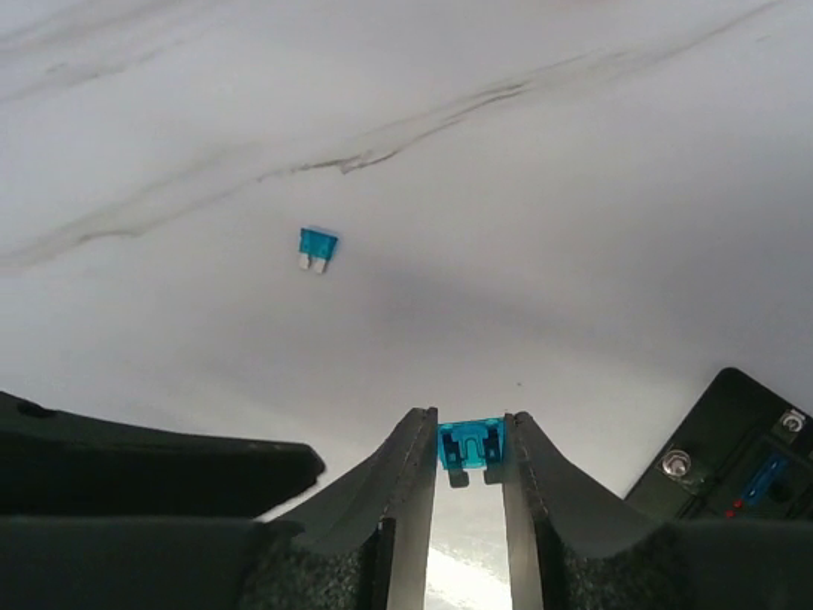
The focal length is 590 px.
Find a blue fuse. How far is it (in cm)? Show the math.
Location: (316, 246)
Edge pixels: (312, 268), (320, 229)
Size in the image = sqrt((320 - 312)^2 + (268 - 229)^2) = 40 px
True size ≈ 1.9 cm
Depth = focal length * true size / size in the image = 590 * 1.9 / 40 = 28.0 cm
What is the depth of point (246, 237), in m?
0.298
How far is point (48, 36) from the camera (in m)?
0.349
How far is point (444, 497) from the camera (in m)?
0.260
